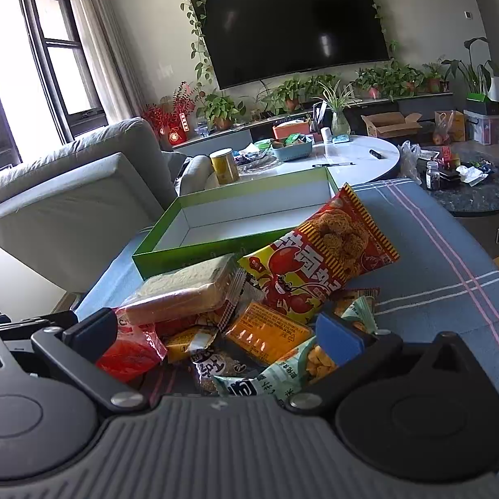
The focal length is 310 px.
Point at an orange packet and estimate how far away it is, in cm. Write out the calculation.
Pixel: (267, 332)
Edge pixels: (255, 358), (281, 314)
Apparent span = √((281 - 255)² + (358 - 314)²) = 51 px
Actual span ≈ 4.3 cm
Distance = focal length × actual span / apparent span = 310 × 4.3 / 51 = 26.1 cm
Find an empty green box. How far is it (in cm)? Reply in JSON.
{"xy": [234, 217], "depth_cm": 55.3}
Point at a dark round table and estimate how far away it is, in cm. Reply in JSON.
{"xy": [475, 189], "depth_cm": 69.5}
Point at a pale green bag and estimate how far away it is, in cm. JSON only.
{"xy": [292, 372], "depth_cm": 17.7}
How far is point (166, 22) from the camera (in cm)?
216.1
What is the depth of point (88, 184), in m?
0.636
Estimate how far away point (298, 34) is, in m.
2.075
